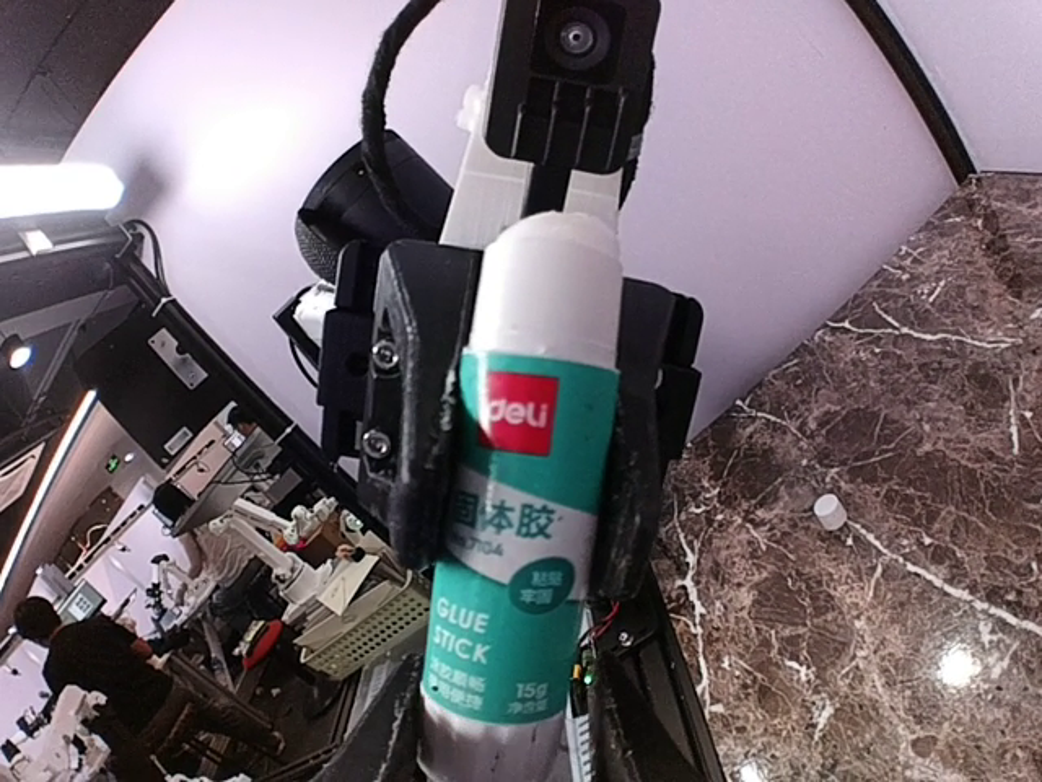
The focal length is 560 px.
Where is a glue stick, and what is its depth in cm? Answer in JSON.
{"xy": [538, 367], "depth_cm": 7.1}
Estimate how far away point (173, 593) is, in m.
3.02
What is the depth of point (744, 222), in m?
0.65
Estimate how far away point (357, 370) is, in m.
0.15
